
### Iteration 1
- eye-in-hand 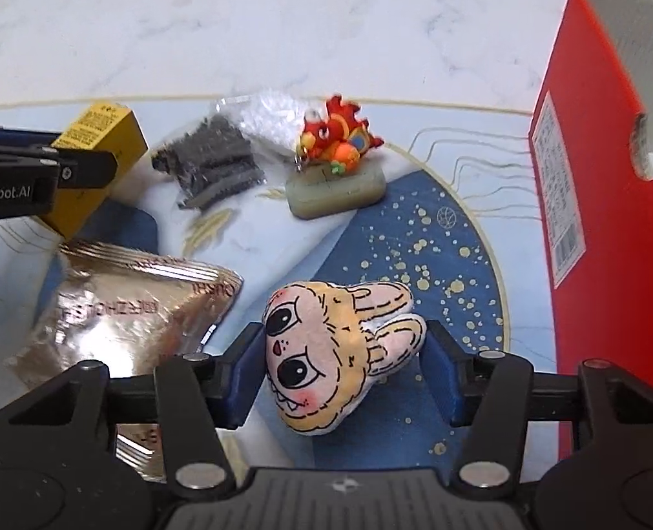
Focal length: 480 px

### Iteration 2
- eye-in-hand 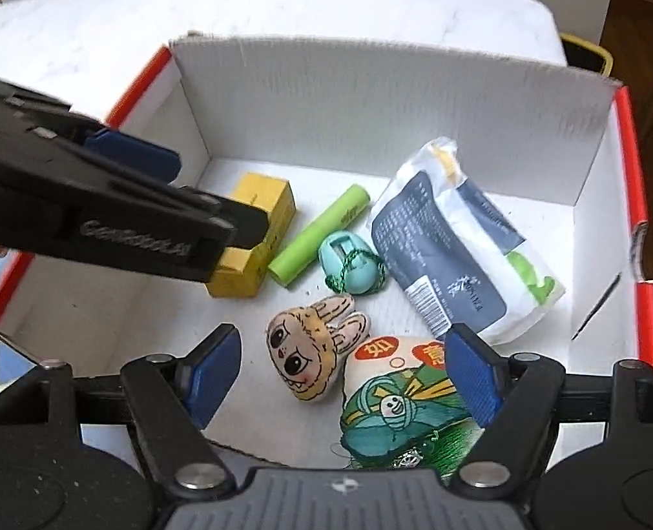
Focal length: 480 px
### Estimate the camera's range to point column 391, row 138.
roughly 29.6 centimetres

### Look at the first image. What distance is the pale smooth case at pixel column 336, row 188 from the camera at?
roughly 24.1 centimetres

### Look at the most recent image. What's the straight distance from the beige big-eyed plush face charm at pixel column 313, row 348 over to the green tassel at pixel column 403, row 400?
roughly 5.7 centimetres

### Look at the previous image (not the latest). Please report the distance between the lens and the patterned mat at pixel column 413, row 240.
roughly 24.1 centimetres

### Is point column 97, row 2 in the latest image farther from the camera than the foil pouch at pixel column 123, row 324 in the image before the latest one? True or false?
true

